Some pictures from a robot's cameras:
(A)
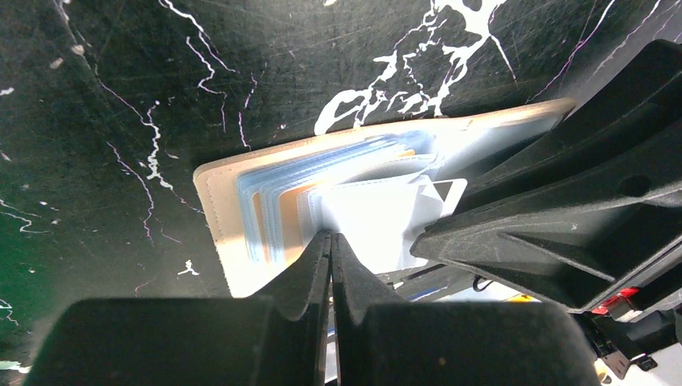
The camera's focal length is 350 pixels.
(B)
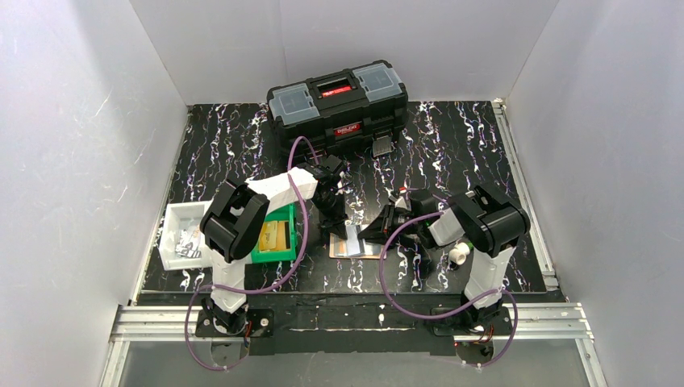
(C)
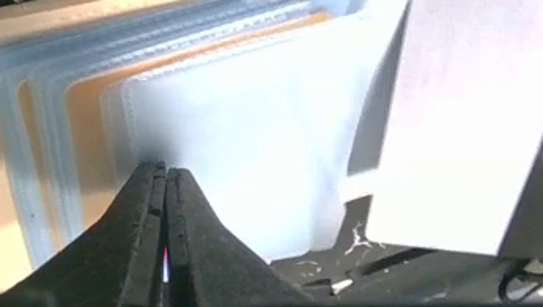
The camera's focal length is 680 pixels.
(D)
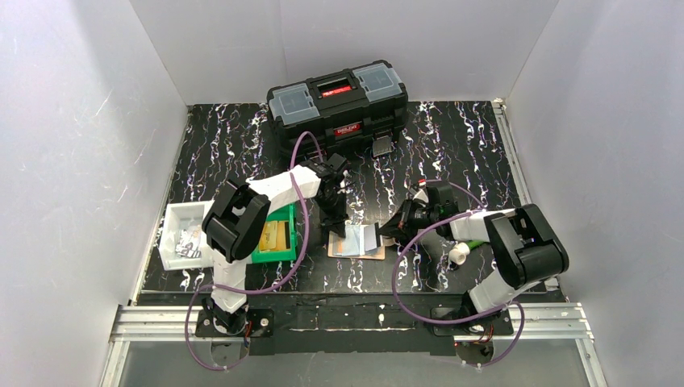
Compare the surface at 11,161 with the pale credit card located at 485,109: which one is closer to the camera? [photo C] That would be the surface at 11,161.
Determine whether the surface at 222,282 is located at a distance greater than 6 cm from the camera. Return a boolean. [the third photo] true
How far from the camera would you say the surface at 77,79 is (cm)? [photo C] About 13 cm.
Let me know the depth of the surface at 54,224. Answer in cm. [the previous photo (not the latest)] Looks like 16 cm.
